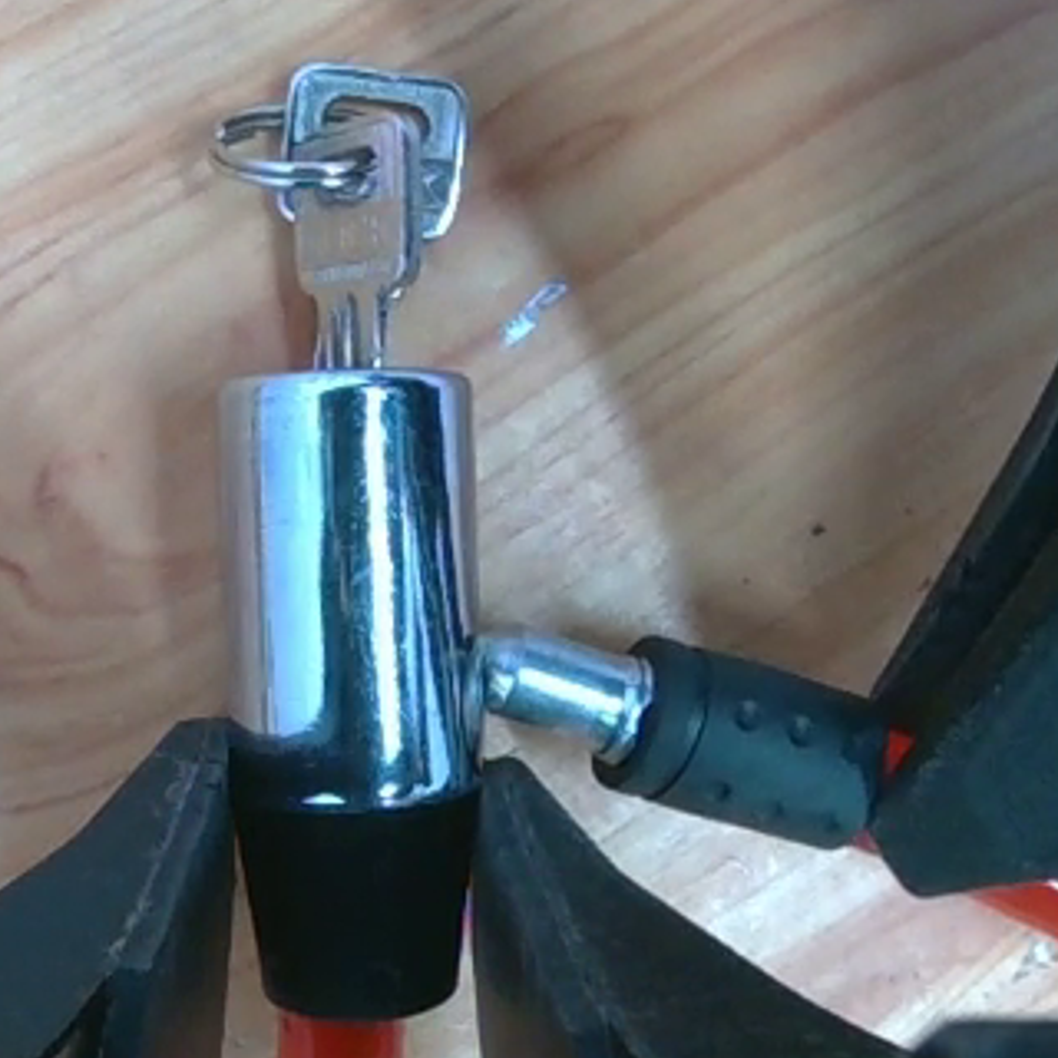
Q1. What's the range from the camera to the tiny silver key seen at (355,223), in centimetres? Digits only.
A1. 13.9

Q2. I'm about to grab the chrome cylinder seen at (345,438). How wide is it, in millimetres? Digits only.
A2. 23

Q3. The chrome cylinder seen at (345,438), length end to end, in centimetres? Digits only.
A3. 3.9

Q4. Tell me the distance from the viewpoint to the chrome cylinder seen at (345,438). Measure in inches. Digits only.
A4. 4.9

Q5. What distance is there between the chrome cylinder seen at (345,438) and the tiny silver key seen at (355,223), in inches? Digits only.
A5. 1.0

